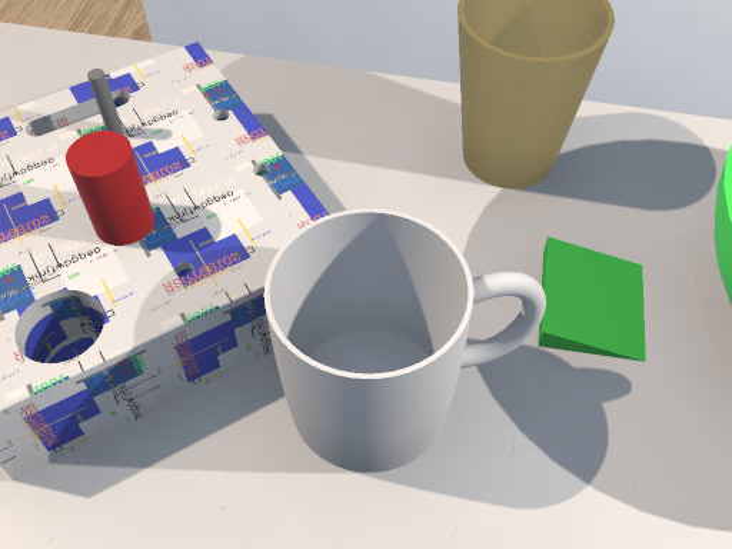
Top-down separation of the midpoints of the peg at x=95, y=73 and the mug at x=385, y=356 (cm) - 17.7cm
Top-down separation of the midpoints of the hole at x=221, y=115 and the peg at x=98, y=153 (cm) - 8.1cm
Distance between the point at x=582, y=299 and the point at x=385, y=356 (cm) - 10.2cm
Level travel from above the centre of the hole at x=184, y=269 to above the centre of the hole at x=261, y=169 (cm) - 6.7cm
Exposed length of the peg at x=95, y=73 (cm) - 3.7cm
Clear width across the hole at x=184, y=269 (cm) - 0.8cm
